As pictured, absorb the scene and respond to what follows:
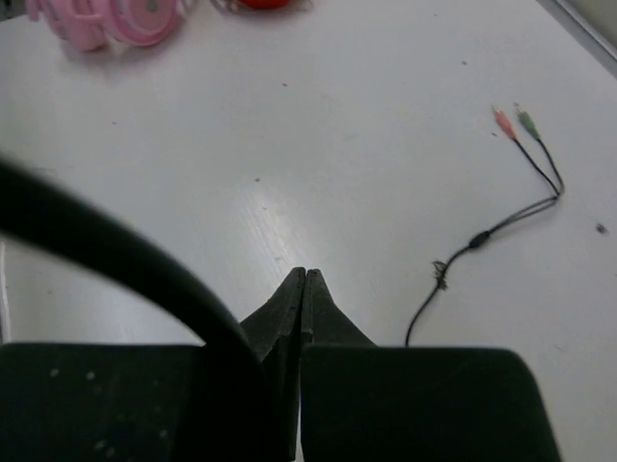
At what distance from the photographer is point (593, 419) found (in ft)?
1.008

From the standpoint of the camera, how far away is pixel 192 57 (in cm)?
48.6

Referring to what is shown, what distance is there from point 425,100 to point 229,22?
27.3 centimetres

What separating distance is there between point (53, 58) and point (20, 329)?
1.113 ft

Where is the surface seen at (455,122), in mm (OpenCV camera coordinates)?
(163, -121, 428)

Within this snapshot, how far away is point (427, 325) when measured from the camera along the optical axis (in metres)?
0.344

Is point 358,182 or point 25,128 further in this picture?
point 25,128

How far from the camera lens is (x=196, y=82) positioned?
1.539ft

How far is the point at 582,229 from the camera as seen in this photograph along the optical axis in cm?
37.2

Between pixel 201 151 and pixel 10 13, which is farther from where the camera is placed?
pixel 10 13

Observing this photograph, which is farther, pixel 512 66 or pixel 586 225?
pixel 512 66

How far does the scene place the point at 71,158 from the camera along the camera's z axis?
1.429ft

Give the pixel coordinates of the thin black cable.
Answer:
(473, 242)

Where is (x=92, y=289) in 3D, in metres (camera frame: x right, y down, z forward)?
(-0.202, 0.055, 0.375)

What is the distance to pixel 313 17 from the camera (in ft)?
1.656

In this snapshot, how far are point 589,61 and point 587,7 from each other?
0.320 ft

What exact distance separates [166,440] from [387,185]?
15.28 inches

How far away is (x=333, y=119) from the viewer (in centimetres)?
43.8
